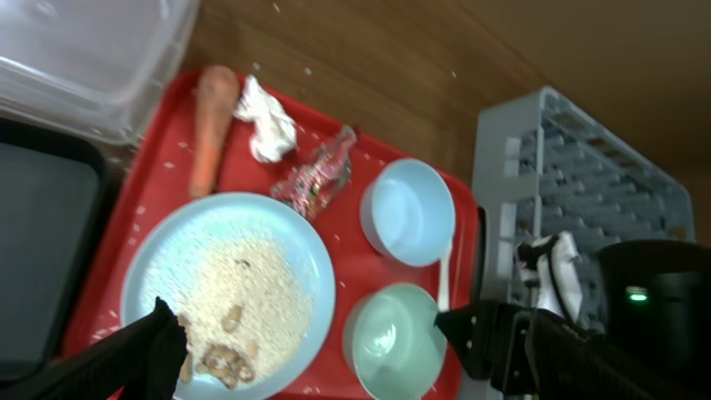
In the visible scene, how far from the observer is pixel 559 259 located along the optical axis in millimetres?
302

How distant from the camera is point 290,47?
414mm

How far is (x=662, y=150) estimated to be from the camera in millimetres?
812

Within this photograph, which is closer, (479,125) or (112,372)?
(112,372)

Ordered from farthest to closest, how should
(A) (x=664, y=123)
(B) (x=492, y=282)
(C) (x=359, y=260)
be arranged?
1. (A) (x=664, y=123)
2. (B) (x=492, y=282)
3. (C) (x=359, y=260)

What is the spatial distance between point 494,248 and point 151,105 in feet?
1.370

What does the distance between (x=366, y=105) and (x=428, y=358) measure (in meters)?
0.308

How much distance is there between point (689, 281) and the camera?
0.609 ft

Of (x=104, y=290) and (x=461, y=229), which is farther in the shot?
(x=461, y=229)

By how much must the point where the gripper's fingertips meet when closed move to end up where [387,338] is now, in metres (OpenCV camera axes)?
(0.036, 0.123, 0.316)

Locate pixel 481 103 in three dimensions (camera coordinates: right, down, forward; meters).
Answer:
(0.198, -0.154, 0.571)

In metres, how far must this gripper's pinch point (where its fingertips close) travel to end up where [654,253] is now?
0.208

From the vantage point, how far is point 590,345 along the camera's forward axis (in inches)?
2.82

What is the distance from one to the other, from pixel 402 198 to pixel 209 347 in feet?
0.873

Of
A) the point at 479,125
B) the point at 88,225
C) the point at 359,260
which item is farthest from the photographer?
the point at 479,125

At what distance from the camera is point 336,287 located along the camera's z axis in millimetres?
390

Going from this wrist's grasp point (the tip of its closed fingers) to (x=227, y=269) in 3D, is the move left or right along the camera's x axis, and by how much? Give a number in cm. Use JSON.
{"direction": "left", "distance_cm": 11.8}

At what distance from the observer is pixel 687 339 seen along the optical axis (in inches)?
7.53

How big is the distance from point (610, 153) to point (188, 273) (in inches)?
26.05

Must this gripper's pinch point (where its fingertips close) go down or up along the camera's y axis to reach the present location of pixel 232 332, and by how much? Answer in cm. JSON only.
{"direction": "down", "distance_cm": 8.5}

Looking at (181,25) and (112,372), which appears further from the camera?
(181,25)

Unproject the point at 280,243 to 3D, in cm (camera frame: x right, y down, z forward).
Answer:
(-7.6, 4.3, 36.2)

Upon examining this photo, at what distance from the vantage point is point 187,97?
1.126 ft

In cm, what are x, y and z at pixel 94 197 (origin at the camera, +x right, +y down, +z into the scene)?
(-21.0, -0.3, 28.7)

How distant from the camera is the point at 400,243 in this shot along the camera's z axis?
0.437m

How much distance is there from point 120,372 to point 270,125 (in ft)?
0.993

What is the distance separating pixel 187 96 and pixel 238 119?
5.1 centimetres
